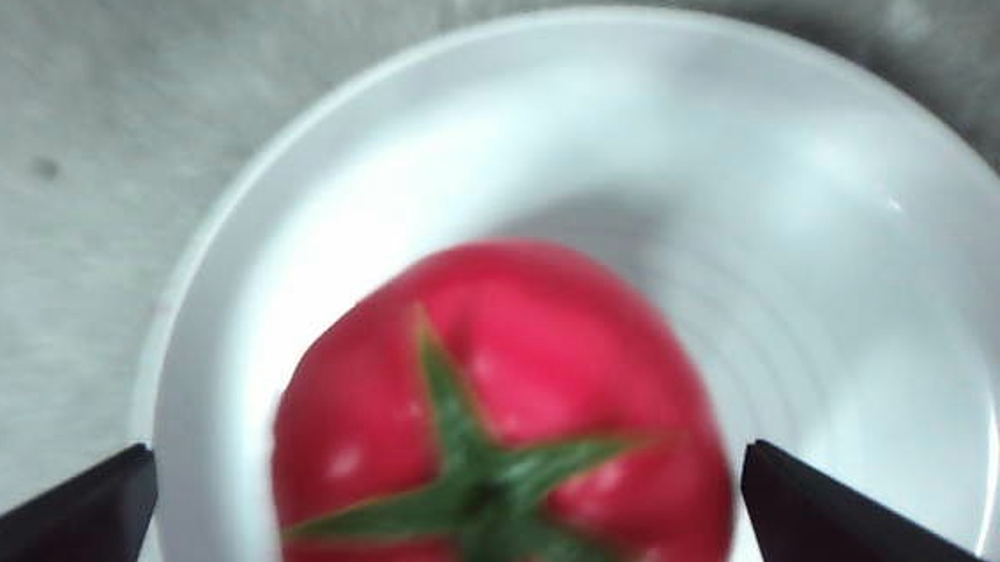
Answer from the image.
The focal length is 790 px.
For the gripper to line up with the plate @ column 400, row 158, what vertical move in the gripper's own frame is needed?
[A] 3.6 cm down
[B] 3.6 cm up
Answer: [B] 3.6 cm up
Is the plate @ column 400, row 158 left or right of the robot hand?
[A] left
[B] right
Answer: [A] left
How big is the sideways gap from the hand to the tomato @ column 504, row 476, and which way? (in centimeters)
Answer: 0.6 cm to the right.
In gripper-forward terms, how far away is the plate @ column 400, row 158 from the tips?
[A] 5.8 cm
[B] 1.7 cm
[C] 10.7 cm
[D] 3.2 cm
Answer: [A] 5.8 cm
